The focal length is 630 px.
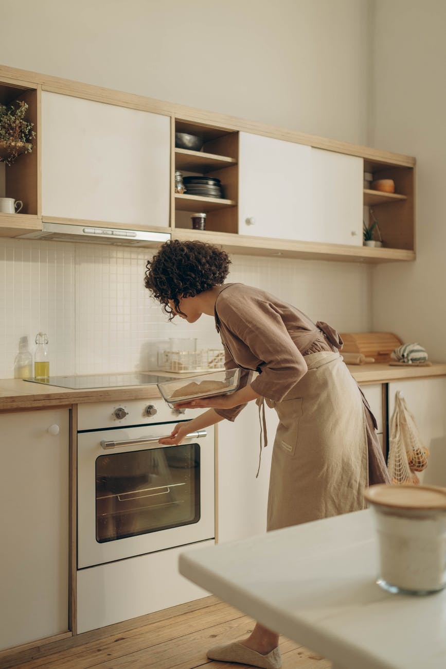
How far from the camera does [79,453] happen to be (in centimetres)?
224

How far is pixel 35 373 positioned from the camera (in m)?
2.76

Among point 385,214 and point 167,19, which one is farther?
point 385,214

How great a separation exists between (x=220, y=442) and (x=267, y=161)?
141 cm

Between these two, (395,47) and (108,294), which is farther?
(395,47)

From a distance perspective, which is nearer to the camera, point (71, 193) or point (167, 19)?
point (71, 193)

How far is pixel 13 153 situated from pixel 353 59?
2.44 m

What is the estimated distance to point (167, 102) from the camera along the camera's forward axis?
2.77 m

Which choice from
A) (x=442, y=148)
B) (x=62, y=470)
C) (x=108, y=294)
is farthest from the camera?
(x=442, y=148)

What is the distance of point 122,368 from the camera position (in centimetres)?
305

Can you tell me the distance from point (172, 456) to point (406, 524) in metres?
1.86

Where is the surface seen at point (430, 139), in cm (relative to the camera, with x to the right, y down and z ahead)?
(122, -115, 371)

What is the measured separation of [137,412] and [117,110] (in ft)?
4.14

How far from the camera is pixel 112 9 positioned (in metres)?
3.01

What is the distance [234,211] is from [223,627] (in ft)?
5.99

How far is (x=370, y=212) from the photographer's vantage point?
13.3ft

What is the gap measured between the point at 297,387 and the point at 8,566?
1.15 meters

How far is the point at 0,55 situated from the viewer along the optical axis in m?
2.69

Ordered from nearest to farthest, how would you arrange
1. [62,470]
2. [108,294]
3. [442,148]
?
[62,470], [108,294], [442,148]

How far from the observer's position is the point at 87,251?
116 inches

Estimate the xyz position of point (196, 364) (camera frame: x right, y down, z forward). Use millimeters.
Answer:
(-129, 145, 3041)

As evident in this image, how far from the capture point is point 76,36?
2.91 meters

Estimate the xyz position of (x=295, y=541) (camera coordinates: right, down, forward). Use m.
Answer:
(0.11, 0.30, 0.92)
